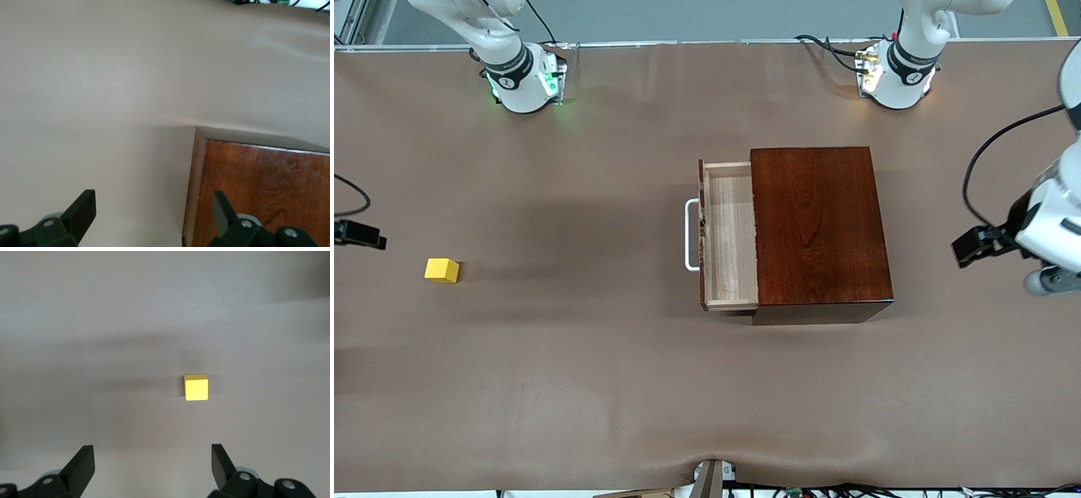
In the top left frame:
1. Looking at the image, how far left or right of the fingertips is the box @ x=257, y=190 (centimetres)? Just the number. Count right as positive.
+17.7
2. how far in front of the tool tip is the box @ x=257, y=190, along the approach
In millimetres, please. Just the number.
196
